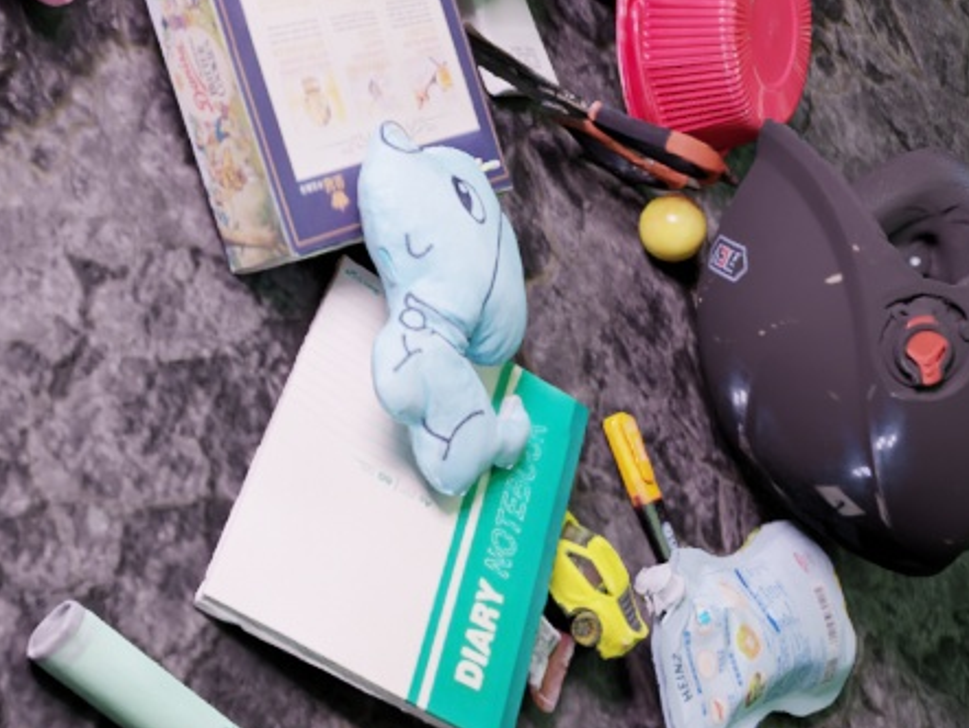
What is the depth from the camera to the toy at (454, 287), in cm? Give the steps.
Opposite edges: (430, 145), (458, 497)
True size parallel to the image plane ≈ 16.3 cm
Apparent size = √((458 − 430)² + (497 − 145)²) = 353 px
Focal length ≈ 2010 px
Distance from the camera = focal length × true size / apparent size = 2010 × 16.3 / 353 = 92.8 cm
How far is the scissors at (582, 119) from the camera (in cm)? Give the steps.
Opposite edges: (469, 48), (731, 180)
True size parallel to the image plane ≈ 16.3 cm
Apparent size = √((731 − 469)² + (180 − 48)²) = 293 px
Distance from the camera = focal length × true size / apparent size = 2010 × 16.3 / 293 = 111.8 cm
